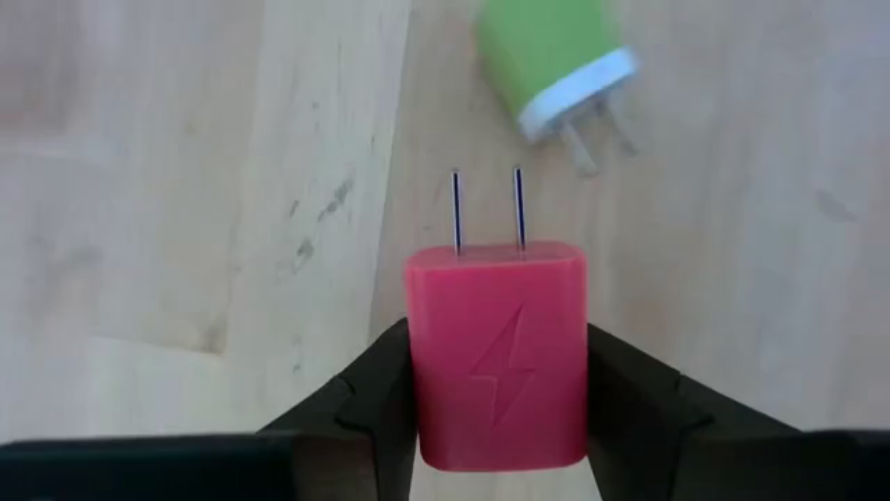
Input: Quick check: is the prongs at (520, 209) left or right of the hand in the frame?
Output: Right.
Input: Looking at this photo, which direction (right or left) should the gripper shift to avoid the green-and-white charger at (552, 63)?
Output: Left.
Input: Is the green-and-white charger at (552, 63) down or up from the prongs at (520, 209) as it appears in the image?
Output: Up.
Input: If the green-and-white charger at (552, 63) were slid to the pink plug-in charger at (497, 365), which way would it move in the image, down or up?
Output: Down.
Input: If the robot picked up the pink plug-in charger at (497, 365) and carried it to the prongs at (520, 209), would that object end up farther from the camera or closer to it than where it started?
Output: Farther.
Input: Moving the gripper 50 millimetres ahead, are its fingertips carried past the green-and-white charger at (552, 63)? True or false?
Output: True.
